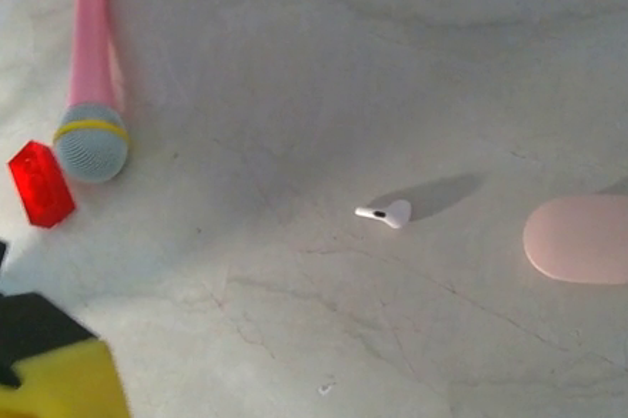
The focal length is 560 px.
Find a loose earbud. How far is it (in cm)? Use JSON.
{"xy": [387, 213], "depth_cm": 31.2}
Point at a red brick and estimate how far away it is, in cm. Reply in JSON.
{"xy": [40, 183], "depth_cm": 43.0}
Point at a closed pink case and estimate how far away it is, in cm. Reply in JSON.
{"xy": [598, 241], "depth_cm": 25.2}
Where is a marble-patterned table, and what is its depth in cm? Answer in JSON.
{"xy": [303, 373], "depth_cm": 33.3}
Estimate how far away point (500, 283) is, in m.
0.29
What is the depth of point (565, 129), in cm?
29.0
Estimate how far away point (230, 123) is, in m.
0.39
